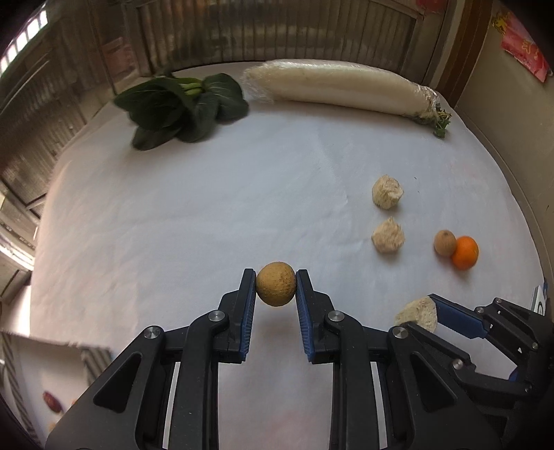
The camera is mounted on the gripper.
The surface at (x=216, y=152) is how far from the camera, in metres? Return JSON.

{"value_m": 0.21}

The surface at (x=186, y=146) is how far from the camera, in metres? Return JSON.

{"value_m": 0.22}

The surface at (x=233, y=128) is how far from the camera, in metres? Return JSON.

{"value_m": 0.23}

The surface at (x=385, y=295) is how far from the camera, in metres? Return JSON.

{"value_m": 0.15}

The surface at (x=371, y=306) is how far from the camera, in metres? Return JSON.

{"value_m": 0.14}

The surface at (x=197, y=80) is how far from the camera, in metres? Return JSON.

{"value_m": 0.24}

